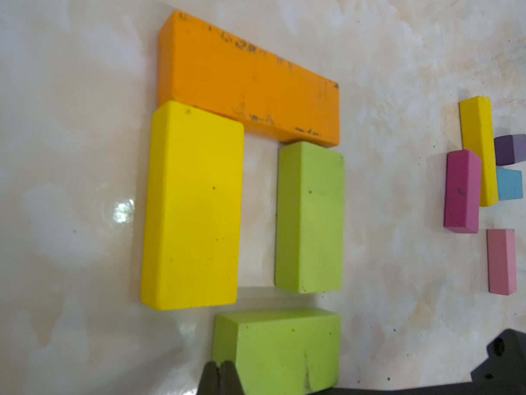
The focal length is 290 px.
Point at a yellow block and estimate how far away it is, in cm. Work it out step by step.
Pixel: (191, 206)
Opposite edges: (188, 308), (198, 109)
Span in pixels = sqrt((198 - 188)^2 + (308 - 109)^2) = 199 px
True span: about 6.0 cm
Distance from the camera = focal length * true span / span in pixels = 290 * 6.0 / 199 = 8.7 cm
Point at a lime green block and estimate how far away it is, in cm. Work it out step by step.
Pixel: (309, 218)
Opposite edges: (308, 293), (312, 143)
Span in pixels = sqrt((312 - 308)^2 + (293 - 143)^2) = 150 px
True span: about 6.0 cm
Distance from the camera = focal length * true span / span in pixels = 290 * 6.0 / 150 = 11.6 cm
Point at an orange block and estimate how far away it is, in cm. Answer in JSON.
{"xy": [247, 78], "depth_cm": 10.7}
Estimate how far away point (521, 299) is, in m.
0.360
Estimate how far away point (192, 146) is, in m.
0.093
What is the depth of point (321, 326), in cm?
12.6
